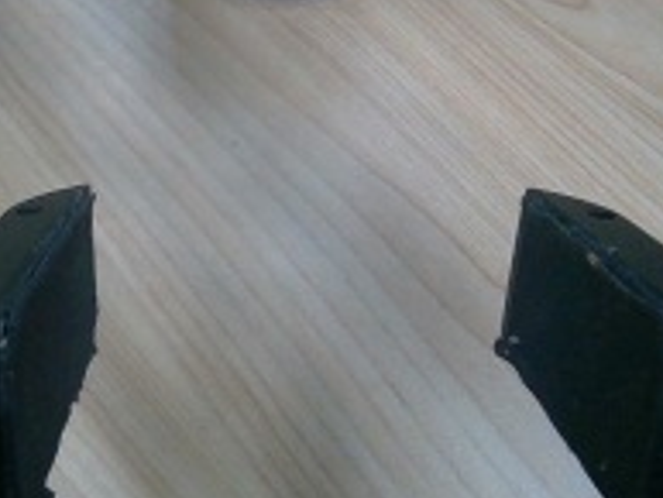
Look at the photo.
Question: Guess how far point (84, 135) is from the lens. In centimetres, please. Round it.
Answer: Roughly 20 cm.

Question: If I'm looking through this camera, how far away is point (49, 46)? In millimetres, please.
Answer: Close to 205 mm.

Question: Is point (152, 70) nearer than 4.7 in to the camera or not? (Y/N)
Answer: N

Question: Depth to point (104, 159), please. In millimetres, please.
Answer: 197 mm.

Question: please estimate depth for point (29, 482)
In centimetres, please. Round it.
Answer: I'd estimate 7 cm.

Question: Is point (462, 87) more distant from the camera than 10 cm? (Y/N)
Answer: Y

